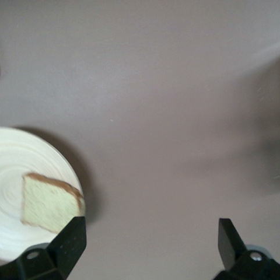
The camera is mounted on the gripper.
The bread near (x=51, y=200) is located 39.5 cm from the end effector's fingertips.
